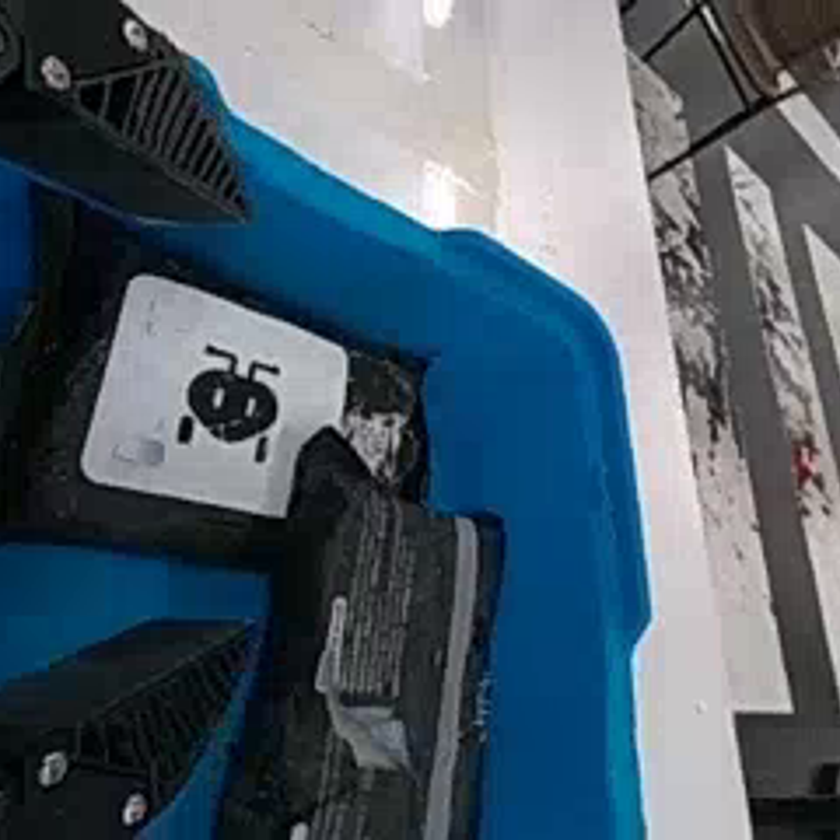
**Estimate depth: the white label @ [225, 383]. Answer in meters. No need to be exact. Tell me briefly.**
0.21 m or so.

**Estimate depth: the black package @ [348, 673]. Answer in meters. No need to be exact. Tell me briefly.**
0.20 m or so.

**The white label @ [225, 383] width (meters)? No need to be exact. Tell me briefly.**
The white label @ [225, 383]: about 0.06 m.

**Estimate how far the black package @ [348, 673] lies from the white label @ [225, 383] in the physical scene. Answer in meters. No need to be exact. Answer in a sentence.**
It's about 0.09 m.

